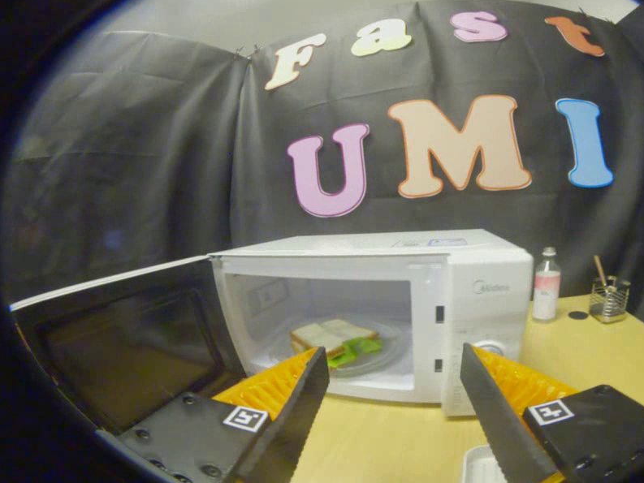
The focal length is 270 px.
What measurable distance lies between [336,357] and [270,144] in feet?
2.683

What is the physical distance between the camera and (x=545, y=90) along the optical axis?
0.402 metres

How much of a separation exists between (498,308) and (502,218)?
1.572 ft

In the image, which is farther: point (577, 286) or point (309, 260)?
point (577, 286)

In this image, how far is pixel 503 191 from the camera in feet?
1.722

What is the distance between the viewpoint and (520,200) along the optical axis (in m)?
0.506

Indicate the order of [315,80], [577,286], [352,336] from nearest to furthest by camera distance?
1. [352,336]
2. [577,286]
3. [315,80]

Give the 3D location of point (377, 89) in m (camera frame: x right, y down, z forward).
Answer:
(0.134, -0.524, 0.659)

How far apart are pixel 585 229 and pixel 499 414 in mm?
717

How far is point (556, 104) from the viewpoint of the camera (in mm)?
393

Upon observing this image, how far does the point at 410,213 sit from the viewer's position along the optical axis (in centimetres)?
65.4

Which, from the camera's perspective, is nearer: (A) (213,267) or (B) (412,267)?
(B) (412,267)

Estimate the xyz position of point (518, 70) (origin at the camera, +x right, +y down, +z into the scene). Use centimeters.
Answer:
(51.0, -58.3, 43.2)

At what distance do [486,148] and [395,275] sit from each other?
54.4 cm

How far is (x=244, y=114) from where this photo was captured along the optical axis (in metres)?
0.960

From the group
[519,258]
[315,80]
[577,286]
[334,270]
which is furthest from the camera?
[315,80]

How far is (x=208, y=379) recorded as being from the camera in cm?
27.6

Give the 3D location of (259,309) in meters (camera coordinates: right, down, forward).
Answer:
(-0.106, 0.122, 0.406)

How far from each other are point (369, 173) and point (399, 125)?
0.176 meters

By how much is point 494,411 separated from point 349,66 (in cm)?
98.7

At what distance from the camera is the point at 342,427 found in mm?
244

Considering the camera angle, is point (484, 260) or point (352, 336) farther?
point (352, 336)

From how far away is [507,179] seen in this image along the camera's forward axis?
51.2 centimetres
